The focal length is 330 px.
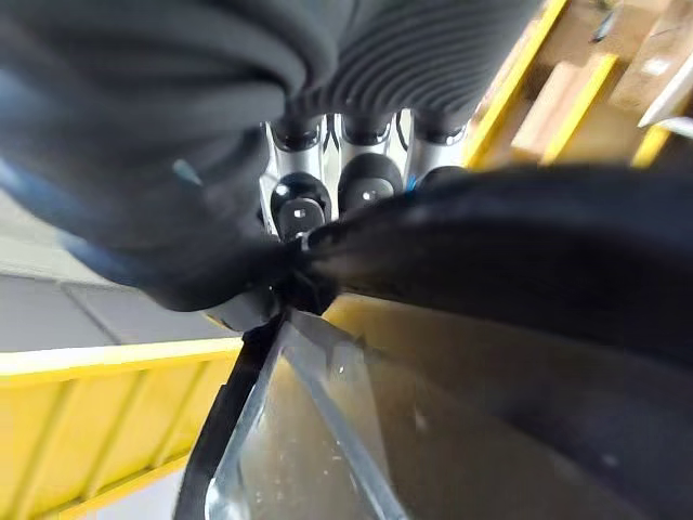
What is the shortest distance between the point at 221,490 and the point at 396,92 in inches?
3.71

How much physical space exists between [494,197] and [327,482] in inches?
2.31

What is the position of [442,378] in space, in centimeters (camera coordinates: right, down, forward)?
(1.7, 1.7, 5.4)

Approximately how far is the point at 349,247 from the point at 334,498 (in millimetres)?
48

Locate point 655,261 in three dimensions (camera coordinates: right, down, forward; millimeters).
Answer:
(37, -1, 37)

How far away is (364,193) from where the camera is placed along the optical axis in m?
0.110

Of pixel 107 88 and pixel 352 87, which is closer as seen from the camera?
pixel 107 88

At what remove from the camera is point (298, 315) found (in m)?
0.079

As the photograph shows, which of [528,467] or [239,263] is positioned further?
[239,263]

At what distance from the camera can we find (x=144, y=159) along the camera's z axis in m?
0.047

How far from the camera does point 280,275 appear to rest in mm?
79

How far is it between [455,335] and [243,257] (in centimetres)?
4.6

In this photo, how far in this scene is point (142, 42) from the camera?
1.52 inches

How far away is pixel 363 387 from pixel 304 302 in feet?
0.089

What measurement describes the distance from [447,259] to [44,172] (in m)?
0.060

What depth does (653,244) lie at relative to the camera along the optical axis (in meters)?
0.037

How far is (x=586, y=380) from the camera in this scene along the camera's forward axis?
4.5 cm

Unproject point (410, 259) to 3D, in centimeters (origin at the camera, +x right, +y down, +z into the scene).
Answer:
(1.2, -0.2, 5.4)

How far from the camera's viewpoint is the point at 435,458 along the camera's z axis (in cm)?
5.0

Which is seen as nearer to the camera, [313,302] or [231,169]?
[231,169]

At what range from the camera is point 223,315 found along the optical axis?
8.0cm
